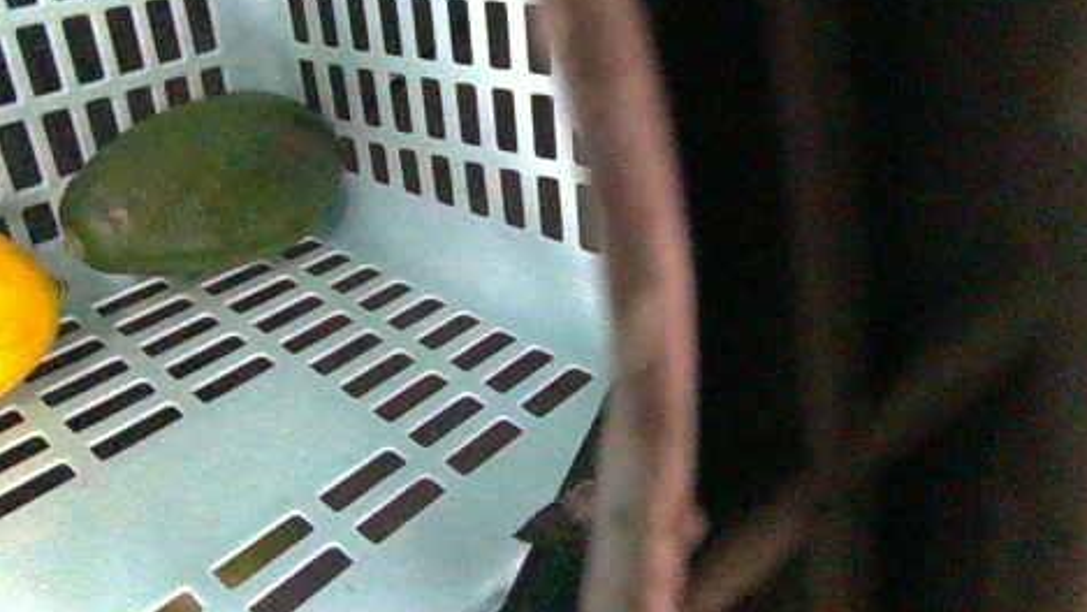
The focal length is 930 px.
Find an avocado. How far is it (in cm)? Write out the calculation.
Position in the image: (223, 181)
Edges: (65, 229), (337, 145)
Apparent size = √((337 − 65)² + (229 − 145)²) = 285 px
True size ≈ 8.7 cm
Depth = focal length × true size ÷ apparent size = 930 × 8.7 ÷ 285 = 28.4 cm
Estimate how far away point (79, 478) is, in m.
0.232
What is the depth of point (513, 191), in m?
0.287
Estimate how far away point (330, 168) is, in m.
0.311
